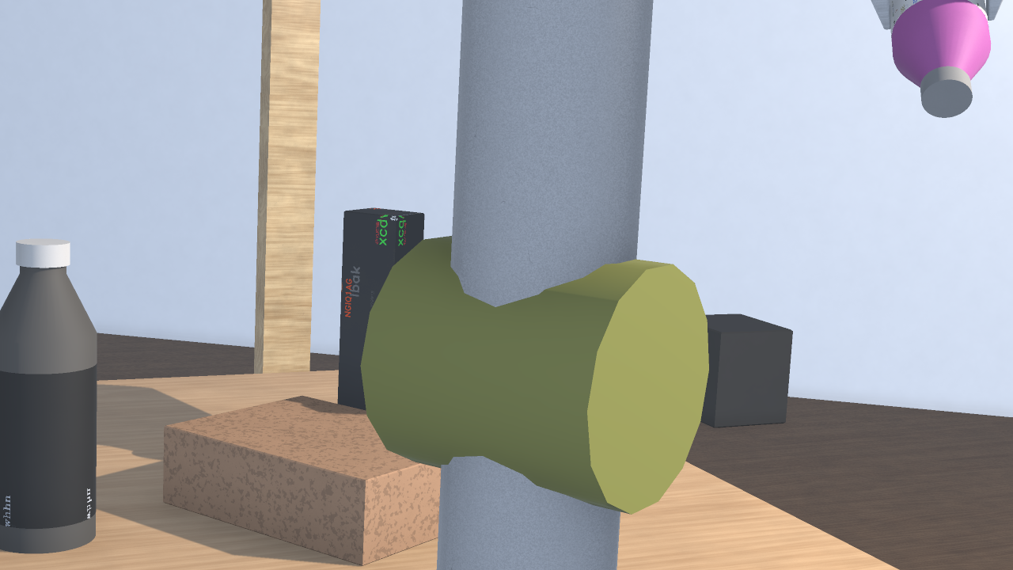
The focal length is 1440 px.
Can you tell how far the bottle at 47,407 is from the camera in centimetres? A rough figure will do. Don't use digits. Answer: eighty-two centimetres
When you look at this picture and think about how far things are from the camera, which would you say is nearer, the spot at pixel 270,186 or the box at 303,478? Answer: the box at 303,478
Looking at this photo, is the spot at pixel 455,81 or the spot at pixel 828,483 farther from where the picture was taken? Answer: the spot at pixel 455,81
What is the distance between the bottle at 47,407 and the box at 303,478, measured point to point in centimetres? A rough figure will do. Don't use digits. Answer: fifteen centimetres
Say the depth of the spot at pixel 224,170. I need it in centimetres. A rough figure will do. Don't use digits. Answer: four hundred seventy centimetres
